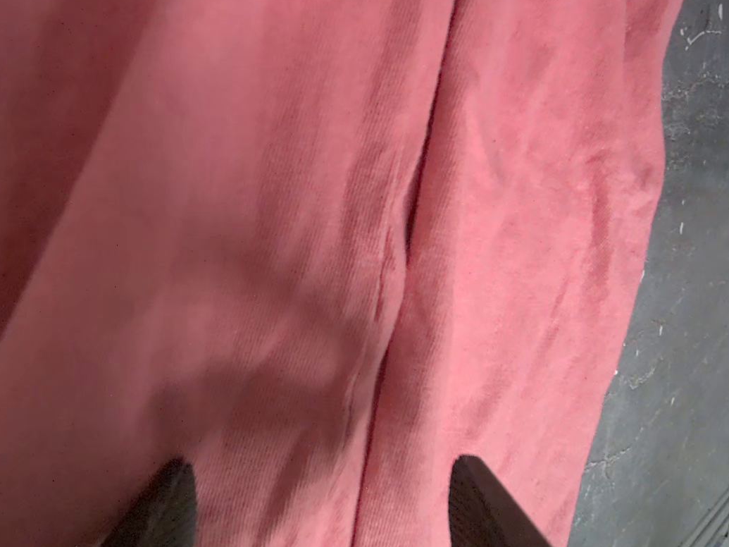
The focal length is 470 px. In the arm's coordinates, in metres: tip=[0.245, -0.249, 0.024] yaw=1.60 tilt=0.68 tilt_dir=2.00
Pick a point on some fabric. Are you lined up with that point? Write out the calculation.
Fabric: pixel (249, 78)
Spot straight below the gripper: (286, 464)
Offset right in the image ≈ -0.006 m
Offset up in the image ≈ 0.075 m
Image right, in the arm's axes = (cos(yaw), sin(yaw)) = (cos(1.60), sin(1.60)) = (-0.029, 1.000)
Image up, in the arm's axes = (-sin(yaw), cos(yaw)) = (-1.000, -0.029)
Move = offset right · image right + offset up · image up = -0.006 · (-0.029, 1.000) + 0.075 · (-1.000, -0.029) = (-0.075, -0.008) m
New position = tip + move = (0.245, -0.249) + (-0.075, -0.008) = (0.170, -0.257) m
Distance to move = √((-0.075)² + (-0.008)²) = 0.075 m
Lined up (within 0.02 m)? 0.075 ≥ 0.02, so no
